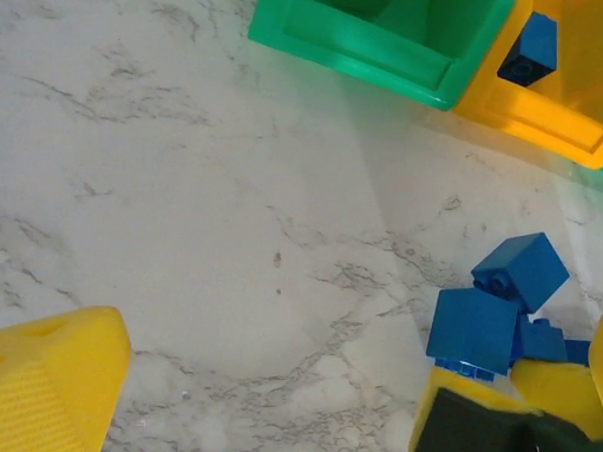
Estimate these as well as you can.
Pointing the fingers straight at the blue lego seen at (532, 50) calls for a shift of 4.3 inches to the right and 0.2 inches up.
Measured along the approach axis, the fingertips are short of the blue lego seen at (532, 50) by 9.3 inches.
